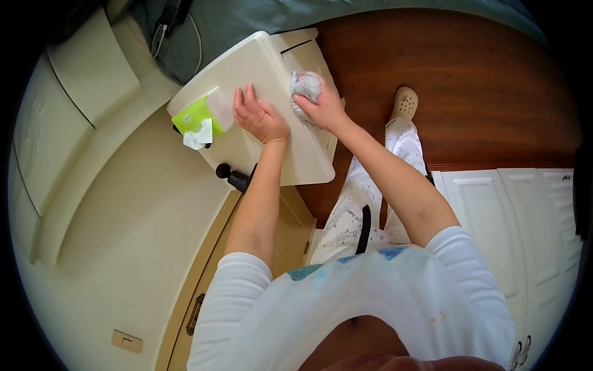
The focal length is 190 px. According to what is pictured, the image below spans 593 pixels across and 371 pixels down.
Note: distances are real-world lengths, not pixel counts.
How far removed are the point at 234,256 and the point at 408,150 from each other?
2.081 feet

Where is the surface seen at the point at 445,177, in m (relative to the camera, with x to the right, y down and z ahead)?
(0.714, -0.069, 0.726)

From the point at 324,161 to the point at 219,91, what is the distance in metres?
0.287

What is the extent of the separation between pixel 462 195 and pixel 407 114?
1.499 ft

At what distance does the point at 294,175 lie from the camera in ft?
1.645

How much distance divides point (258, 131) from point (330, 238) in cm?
33.8

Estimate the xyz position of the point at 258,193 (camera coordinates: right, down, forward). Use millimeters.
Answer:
(-71, 4, 326)

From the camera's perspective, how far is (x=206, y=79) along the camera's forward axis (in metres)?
0.326

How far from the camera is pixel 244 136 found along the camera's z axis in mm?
444

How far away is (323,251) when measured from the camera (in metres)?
0.499

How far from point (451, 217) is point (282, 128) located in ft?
1.107

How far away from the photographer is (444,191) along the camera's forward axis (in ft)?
2.282

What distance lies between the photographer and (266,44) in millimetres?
253

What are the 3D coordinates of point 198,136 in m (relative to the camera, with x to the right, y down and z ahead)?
(-0.212, -0.115, 0.348)

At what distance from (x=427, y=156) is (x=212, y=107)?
928mm

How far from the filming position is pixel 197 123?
1.117 feet

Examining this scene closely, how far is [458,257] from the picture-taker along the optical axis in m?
0.148

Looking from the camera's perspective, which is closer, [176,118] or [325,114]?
[325,114]

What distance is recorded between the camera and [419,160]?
20.94 inches
